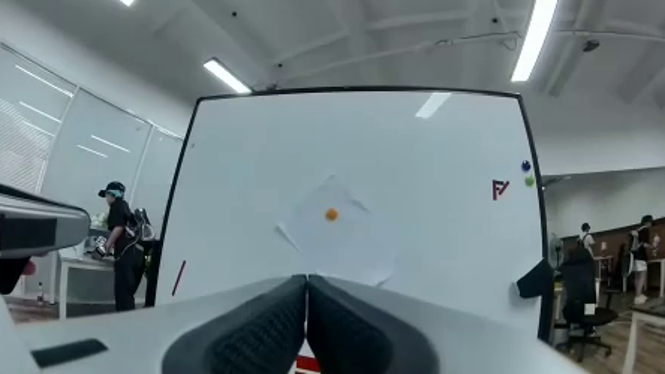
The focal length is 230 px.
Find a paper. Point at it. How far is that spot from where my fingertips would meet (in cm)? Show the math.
Where the fingertips would meet: at (291, 270), depth ≈ 10.7 cm
Paper: at (337, 235), depth ≈ 59.6 cm
Forward = object depth - fingertip depth = 59.6 - 10.7 = 48.9 cm
Right of the fingertips ≈ 9.6 cm
Down from the fingertips ≈ 14.2 cm
Total distance = √(forward² + right² + down²) = √(48.9² + 9.6² + 14.2²) = 51.8 cm
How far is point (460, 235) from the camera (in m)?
0.52
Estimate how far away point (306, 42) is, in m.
3.25
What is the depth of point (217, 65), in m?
2.48
